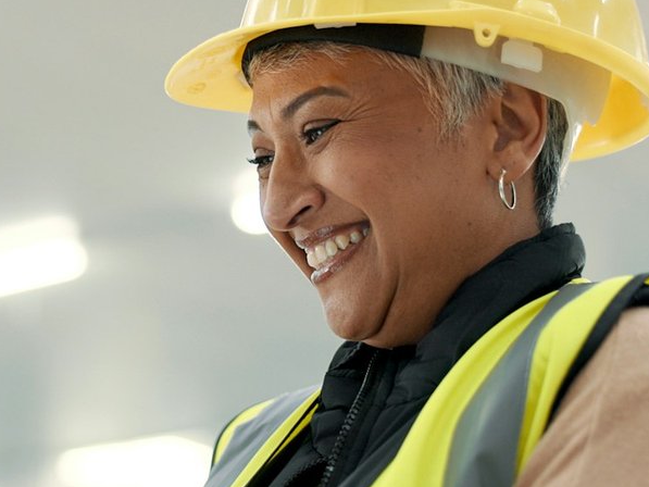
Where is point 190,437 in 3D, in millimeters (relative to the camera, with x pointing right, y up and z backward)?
(-991, -1446, -12515)

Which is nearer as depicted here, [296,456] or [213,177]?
[296,456]

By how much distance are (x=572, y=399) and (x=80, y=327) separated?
8739 millimetres

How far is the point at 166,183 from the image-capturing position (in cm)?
781

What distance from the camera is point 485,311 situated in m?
1.61

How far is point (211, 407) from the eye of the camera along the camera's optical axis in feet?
39.0

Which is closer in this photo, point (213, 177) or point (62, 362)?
point (213, 177)

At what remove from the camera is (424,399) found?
5.05 ft

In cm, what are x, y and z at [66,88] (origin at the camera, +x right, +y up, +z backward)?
(-104, 63, -678)

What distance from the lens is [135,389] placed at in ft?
37.4

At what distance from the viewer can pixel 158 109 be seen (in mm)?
6996

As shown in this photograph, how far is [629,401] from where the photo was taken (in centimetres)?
128

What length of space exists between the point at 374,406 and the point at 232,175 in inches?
240

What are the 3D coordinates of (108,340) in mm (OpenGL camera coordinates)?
(-1315, -592, -10213)

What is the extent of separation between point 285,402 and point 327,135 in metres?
0.44

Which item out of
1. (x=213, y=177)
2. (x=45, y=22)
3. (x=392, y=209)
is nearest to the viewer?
(x=392, y=209)

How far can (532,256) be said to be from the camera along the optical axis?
168 cm

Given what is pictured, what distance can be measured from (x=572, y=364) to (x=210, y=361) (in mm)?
9429

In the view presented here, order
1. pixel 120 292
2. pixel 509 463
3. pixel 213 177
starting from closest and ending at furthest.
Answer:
pixel 509 463 < pixel 213 177 < pixel 120 292

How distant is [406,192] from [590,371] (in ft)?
1.40

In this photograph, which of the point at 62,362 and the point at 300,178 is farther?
the point at 62,362

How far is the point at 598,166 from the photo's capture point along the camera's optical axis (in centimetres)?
772

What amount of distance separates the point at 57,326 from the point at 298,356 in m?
1.61
